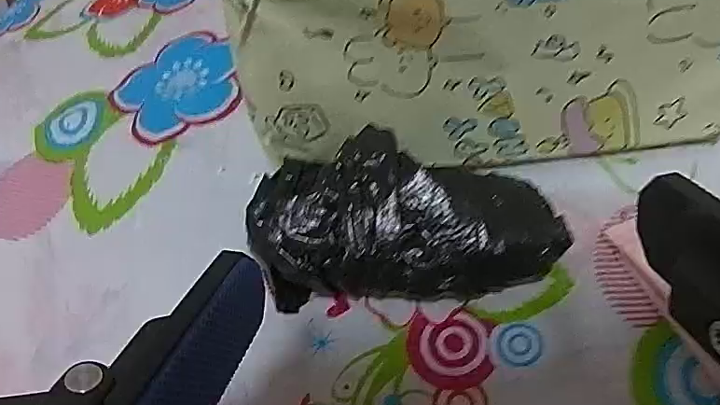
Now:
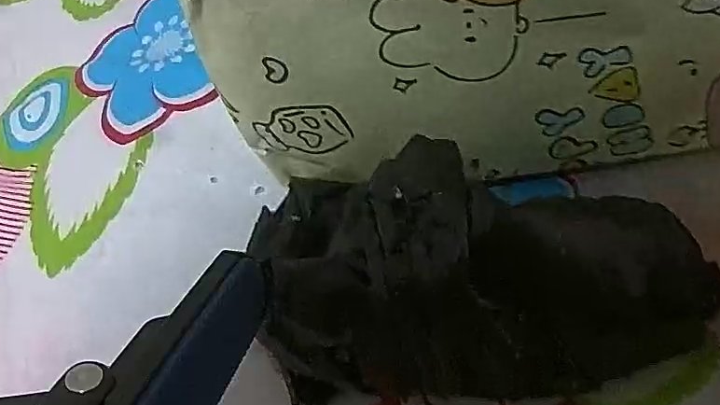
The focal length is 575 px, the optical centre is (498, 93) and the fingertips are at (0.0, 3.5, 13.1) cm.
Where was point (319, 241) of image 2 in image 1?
[301, 199]
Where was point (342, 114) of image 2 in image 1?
[323, 112]
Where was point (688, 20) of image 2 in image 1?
[539, 62]
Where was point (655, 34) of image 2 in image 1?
[518, 71]
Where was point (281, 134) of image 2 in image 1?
[283, 126]
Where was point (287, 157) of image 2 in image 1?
[283, 145]
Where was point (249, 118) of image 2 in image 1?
[263, 115]
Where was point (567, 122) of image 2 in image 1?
[465, 129]
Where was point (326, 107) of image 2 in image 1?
[314, 107]
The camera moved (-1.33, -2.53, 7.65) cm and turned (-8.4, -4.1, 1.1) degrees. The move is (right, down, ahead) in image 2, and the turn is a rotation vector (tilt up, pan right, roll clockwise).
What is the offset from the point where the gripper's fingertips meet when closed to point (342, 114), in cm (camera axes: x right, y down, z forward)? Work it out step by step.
In image 1: (323, 112)
Lens distortion: small
Corrected for the turn = (323, 112) rotated by (8.4, 4.1, -1.1) degrees = (366, 31)
Parallax in y = 31 − 114 = -83 px
Pixels from centre = 31 − 93 = -62 px
Depth = (focal length × move down − pixels from centre × move ahead) / parallax = (575 × (-2.53) − (-62) × 7.65) / (-83) = (-1454.75 − (-474.3)) / (-83) = -980.45 / (-83) = 11.8 cm
Right of the camera = (x − centre x) × depth / focal length = (342 − 498) × 11.8 / 575 = -3.2 cm
Down from the camera = (y − centre y) × depth / focal length = (114 − 93) × 11.8 / 575 = 0.4 cm
Offset = (right, down, depth) − fingertips = (-3.2, 0.4, 11.8) − (0.0, 3.5, 13.1) = (-3.2, -3.1, -1.3) cm
If I closed now, would that point be between the fingertips? no
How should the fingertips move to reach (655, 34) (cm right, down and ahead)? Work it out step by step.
In image 1: (518, 71)
Lens distortion: small
Corrected for the turn = (518, 71) rotated by (8.4, 4.1, -1.1) degrees = (559, -16)
Parallax in x = 559 − 655 = -96 px
Pixels from centre = 559 − 498 = 61 px
Depth = (focal length × move right − pixels from centre × move ahead) / parallax = (575 × (-1.33) − 61 × 7.65) / (-96) = (-764.75 − 466.65) / (-96) = -1231.4 / (-96) = 12.8 cm
Right of the camera = (x − centre x) × depth / focal length = (655 − 498) × 12.8 / 575 = 3.5 cm
Down from the camera = (y − centre y) × depth / focal length = (34 − 93) × 12.8 / 575 = -1.3 cm
Offset = (right, down, depth) − fingertips = (3.5, -1.3, 12.8) − (0.0, 3.5, 13.1) = (3.5, -4.8, -0.3) cm
If I closed now, would that point be between the fingertips? no
